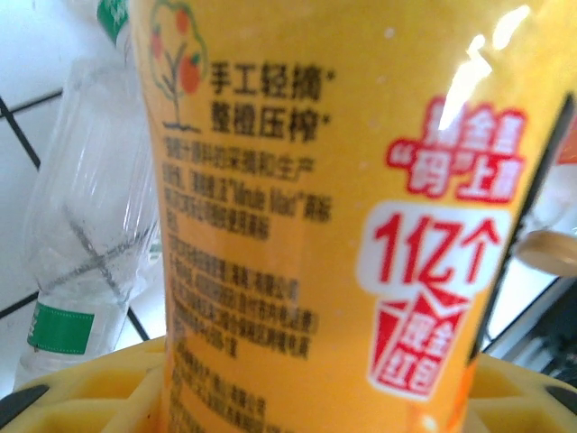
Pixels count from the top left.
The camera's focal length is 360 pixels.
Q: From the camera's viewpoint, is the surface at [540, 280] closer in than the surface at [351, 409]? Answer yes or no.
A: no
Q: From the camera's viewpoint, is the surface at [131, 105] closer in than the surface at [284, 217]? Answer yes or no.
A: no
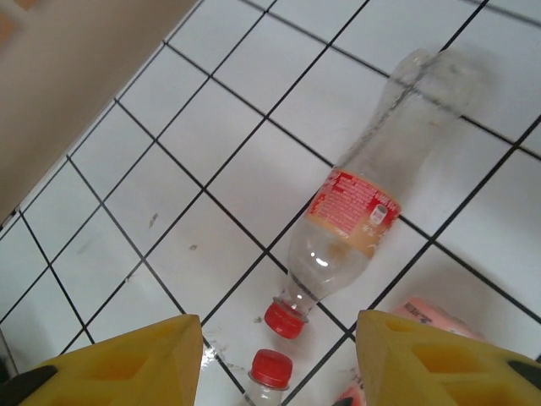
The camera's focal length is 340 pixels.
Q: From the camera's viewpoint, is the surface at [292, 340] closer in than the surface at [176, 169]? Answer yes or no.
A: yes
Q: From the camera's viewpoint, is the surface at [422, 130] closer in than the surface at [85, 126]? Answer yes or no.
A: yes
